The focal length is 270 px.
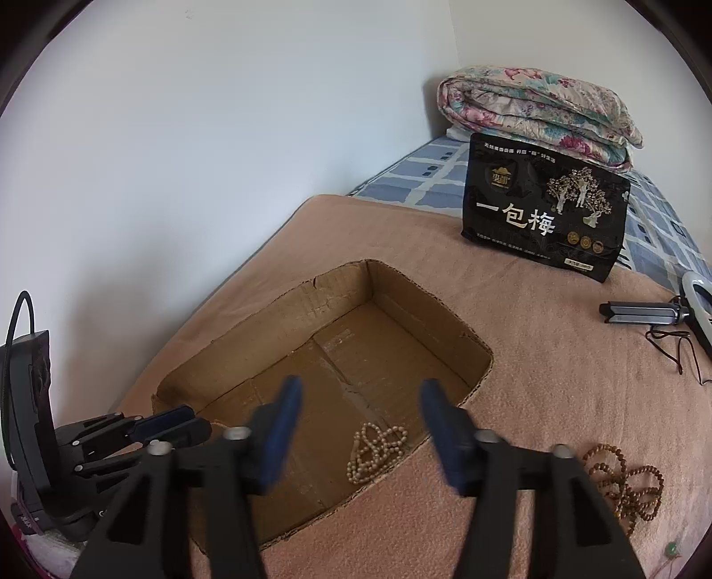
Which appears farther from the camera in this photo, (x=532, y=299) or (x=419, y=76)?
(x=419, y=76)

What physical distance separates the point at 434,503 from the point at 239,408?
19.9 cm

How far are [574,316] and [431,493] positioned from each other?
251mm

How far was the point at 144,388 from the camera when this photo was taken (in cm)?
27.9

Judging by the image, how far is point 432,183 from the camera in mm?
554

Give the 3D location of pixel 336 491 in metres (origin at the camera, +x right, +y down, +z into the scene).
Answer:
(-0.017, 0.143, 0.182)

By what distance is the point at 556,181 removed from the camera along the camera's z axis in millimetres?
249

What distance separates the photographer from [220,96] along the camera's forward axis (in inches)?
10.69

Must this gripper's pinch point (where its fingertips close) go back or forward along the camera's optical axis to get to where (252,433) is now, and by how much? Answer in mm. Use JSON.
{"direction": "back", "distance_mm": 54}

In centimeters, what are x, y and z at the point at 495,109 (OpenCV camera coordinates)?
(45.1, -65.5, 63.4)

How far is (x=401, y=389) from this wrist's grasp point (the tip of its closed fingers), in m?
0.12

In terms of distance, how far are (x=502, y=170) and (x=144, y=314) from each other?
0.52m

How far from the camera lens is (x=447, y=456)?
6.9cm

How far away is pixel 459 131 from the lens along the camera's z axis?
2.522 ft

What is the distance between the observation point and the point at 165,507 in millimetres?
40

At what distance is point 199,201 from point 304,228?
0.613 ft

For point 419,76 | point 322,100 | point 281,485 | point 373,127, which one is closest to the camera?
point 281,485

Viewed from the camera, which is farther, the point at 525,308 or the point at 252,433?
the point at 525,308

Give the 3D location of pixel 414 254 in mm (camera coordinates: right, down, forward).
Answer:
(77, -74, 363)

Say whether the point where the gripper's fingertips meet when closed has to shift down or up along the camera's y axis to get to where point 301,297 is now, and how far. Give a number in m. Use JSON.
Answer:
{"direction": "up", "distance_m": 0.048}

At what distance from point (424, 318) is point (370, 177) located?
20.75 inches

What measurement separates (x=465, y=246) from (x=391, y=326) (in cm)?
17.6

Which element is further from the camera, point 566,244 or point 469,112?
point 469,112

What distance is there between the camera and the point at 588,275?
27.8cm

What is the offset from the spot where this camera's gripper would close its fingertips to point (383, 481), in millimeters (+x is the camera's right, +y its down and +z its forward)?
(19, 99, 57)

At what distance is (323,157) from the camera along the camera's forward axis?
1.619ft

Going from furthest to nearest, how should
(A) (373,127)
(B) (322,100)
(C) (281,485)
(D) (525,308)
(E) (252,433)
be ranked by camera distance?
(A) (373,127), (B) (322,100), (D) (525,308), (C) (281,485), (E) (252,433)
